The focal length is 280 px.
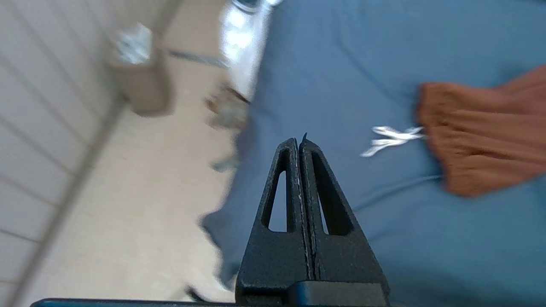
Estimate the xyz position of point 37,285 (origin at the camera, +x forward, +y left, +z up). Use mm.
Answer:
(945, 804, -437)

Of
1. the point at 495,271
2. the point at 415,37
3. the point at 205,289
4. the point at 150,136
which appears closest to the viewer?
the point at 495,271

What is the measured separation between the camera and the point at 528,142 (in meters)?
0.542

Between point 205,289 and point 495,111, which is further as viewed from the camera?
point 205,289

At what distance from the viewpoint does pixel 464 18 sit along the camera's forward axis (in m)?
0.744

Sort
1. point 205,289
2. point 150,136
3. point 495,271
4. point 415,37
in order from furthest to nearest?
point 150,136 > point 205,289 > point 415,37 > point 495,271

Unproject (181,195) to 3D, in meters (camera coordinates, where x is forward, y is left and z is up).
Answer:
(1.082, 0.356, -0.147)

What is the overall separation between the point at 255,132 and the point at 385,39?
414 millimetres

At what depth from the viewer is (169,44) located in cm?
138.7

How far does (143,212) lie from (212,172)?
297 mm

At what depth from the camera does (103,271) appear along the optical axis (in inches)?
38.06

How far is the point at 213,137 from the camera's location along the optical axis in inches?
48.34

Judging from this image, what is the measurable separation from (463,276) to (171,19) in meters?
1.562

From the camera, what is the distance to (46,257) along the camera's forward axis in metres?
0.993

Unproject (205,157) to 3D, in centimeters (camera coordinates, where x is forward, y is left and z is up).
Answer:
(118.0, 28.6, 0.0)

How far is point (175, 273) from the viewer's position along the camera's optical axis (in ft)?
3.174

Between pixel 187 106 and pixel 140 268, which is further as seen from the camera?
pixel 187 106

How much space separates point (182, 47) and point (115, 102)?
0.425 metres

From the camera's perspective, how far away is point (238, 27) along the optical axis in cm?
97.2

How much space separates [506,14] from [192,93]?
1178 mm

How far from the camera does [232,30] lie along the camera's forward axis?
0.983 m

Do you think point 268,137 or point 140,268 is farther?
point 140,268

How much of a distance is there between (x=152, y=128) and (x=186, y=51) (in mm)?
452
